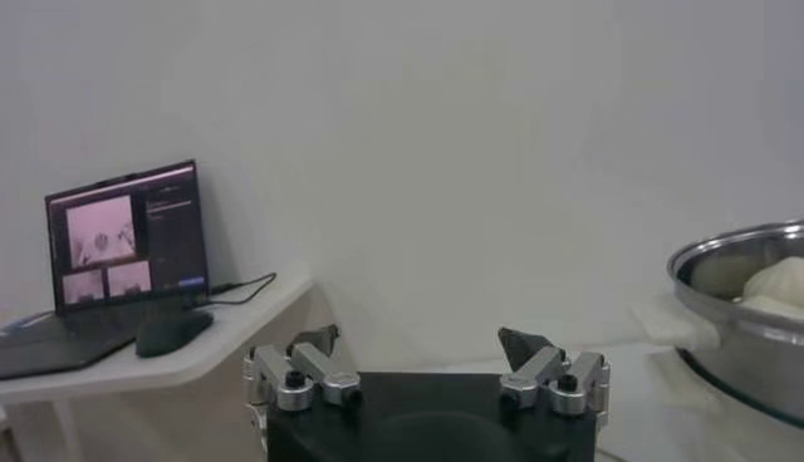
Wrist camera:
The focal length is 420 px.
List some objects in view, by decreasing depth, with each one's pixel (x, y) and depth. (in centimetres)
black laptop: [130, 249], 80.8 cm
black computer mouse: [160, 335], 50.7 cm
white steamed bun: [779, 288], 40.2 cm
silver metal pot: [759, 360], 28.1 cm

